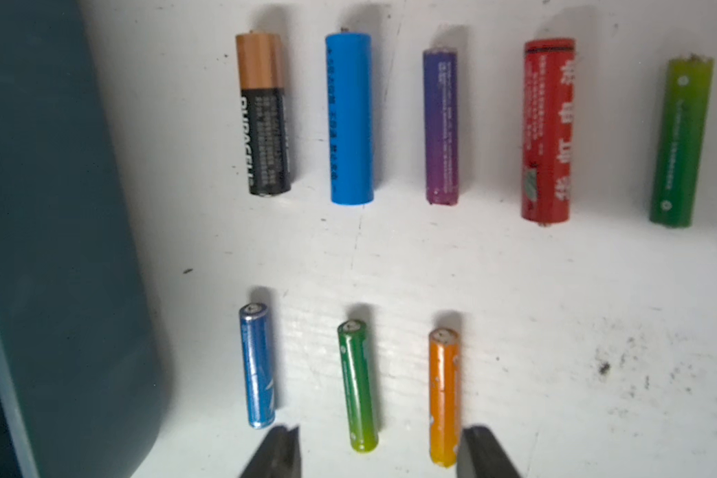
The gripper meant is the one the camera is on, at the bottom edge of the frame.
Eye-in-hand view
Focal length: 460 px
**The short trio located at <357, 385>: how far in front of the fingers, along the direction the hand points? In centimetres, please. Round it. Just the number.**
5

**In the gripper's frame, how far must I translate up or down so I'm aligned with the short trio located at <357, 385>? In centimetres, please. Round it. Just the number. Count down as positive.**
4

